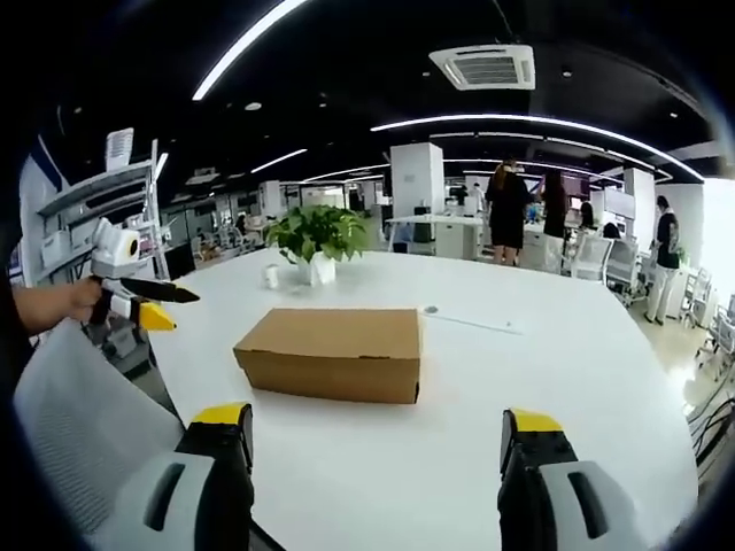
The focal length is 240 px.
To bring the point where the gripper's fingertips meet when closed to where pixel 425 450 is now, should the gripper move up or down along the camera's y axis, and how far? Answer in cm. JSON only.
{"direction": "down", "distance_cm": 14.4}

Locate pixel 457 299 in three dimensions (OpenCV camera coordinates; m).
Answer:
(0.243, 0.010, 0.702)

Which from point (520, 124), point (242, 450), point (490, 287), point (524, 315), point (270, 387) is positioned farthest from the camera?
point (520, 124)

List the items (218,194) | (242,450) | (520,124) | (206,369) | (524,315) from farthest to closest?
(218,194), (520,124), (524,315), (206,369), (242,450)

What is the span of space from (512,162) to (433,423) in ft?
10.055

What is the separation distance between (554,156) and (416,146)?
3750 mm

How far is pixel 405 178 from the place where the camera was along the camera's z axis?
5.395m

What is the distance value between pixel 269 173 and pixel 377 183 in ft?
9.519

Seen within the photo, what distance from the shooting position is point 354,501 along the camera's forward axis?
0.653 ft

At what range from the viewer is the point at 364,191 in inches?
225.99

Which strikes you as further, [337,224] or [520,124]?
[520,124]

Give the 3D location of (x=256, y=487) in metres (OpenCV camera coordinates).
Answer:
(-0.148, 0.236, 0.202)

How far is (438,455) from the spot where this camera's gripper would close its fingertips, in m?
0.205

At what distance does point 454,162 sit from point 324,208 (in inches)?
246.84

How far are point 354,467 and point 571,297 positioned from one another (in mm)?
837

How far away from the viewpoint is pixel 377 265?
1.101 m

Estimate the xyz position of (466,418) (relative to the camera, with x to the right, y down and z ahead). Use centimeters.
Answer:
(13.1, 17.8, 30.3)

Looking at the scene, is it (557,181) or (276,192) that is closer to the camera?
(557,181)

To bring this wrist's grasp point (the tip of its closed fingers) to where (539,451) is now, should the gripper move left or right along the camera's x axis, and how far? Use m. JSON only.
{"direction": "right", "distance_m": 0.045}

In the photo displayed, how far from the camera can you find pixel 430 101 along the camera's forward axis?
9.437 ft

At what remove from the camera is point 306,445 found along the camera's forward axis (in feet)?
0.901

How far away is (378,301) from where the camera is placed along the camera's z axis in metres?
0.721

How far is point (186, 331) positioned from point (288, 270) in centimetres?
61.4

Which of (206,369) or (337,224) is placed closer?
(206,369)

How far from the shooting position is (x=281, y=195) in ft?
17.950

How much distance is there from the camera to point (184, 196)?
452.8cm

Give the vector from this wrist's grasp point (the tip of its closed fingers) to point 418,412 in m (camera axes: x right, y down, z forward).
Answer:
(0.051, 0.118, 0.200)
